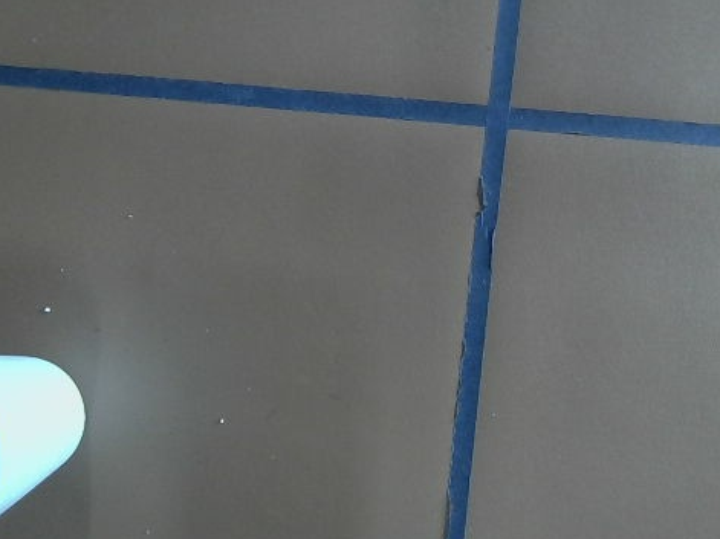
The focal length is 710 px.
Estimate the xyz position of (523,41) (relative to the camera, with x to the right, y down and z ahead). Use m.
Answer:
(0.075, -0.105, 0.324)

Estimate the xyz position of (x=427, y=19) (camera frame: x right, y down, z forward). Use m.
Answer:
(0.031, -0.116, 0.329)

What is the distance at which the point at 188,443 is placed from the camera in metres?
0.34

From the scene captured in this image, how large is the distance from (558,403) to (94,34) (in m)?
0.28

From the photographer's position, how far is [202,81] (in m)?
0.34

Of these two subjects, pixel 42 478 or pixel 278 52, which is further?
pixel 278 52

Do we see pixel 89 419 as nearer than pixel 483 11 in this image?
No

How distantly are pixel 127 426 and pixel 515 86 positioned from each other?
0.801ft

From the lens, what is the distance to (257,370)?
0.34 meters

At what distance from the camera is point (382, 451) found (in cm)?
33.1

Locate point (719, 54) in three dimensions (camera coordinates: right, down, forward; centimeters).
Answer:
(16.3, -9.8, 31.4)

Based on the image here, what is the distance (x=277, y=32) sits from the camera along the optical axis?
337 mm

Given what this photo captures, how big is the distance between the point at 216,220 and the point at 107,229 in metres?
0.05

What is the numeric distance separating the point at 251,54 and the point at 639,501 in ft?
0.91

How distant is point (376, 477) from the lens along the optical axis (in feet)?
1.09

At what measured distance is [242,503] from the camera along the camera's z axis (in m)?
0.34

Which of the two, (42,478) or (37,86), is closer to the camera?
(42,478)

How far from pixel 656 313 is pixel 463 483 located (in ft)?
0.39

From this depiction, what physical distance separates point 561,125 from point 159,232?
0.640 feet

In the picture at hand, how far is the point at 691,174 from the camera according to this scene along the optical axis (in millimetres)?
315

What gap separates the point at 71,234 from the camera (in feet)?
1.14
